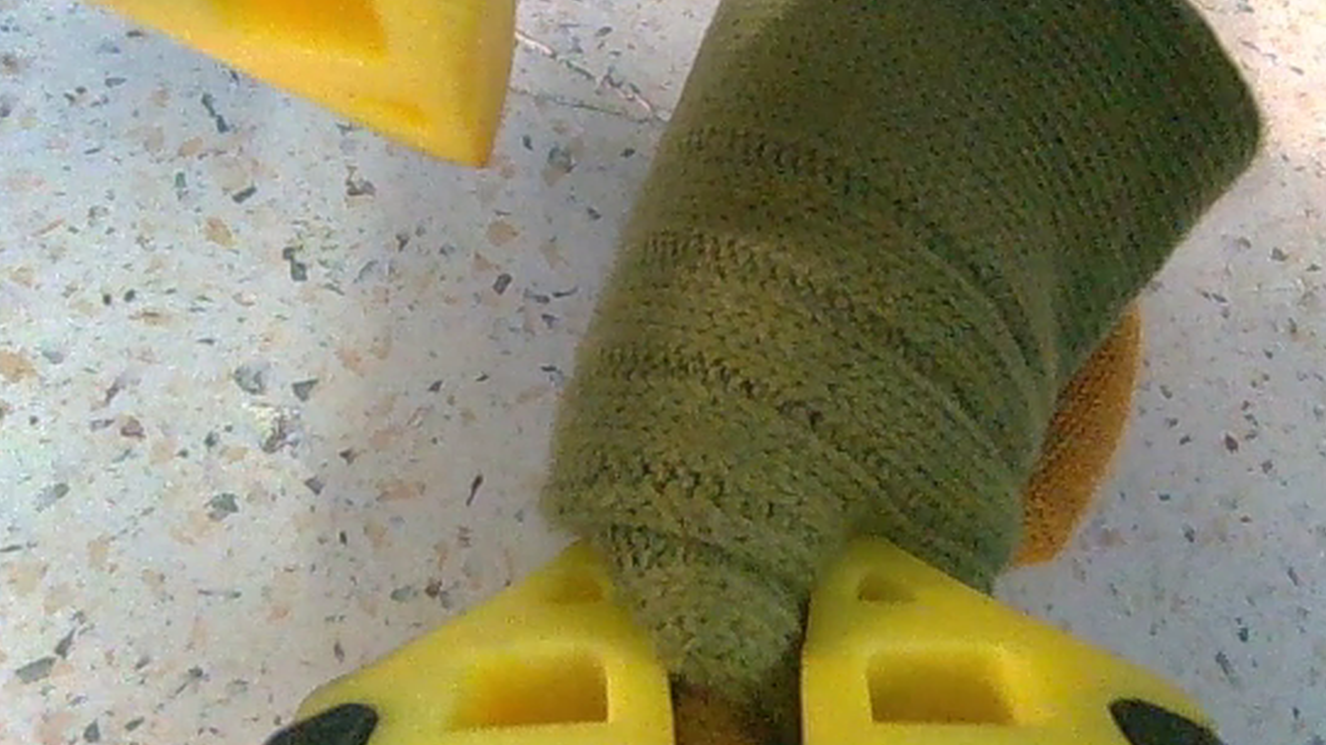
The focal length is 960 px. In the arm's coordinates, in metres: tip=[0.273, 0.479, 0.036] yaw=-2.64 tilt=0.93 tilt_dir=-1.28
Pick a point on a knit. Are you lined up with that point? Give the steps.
Knit: at (956, 123)
Spot straight below the gripper: (738, 599)
Error right in the image ≈ 0.012 m
Error up in the image ≈ 0.039 m
Image right, in the arm's axes = (cos(yaw), sin(yaw)) = (cos(-2.64), sin(-2.64)) = (-0.877, -0.481)
Image up, in the arm's axes = (-sin(yaw), cos(yaw)) = (0.481, -0.877)
Move = error right × image right + error up × image up = 0.012 × (-0.877, -0.481) + 0.039 × (0.481, -0.877) = (0.008, -0.040) m
Goal = tip + move = (0.273, 0.479) + (0.008, -0.040) = (0.281, 0.439) m
Length of the move = √(0.008² + (-0.040)²) = 0.041 m
Lined up (within 0.02 m)? 0.041 ≥ 0.02, so no
